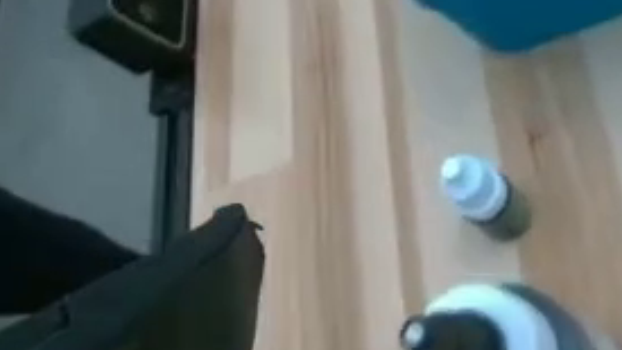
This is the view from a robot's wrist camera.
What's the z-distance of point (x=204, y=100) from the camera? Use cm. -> ~35.8 centimeters.
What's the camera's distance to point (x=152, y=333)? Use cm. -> ~8.0 centimeters.
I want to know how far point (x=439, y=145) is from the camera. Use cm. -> ~27.7 centimeters.
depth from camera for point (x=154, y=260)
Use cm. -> ~9.2 centimeters.
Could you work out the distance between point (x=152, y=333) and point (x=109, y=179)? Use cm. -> ~167.8 centimeters.
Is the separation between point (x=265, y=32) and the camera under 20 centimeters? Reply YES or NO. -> NO.
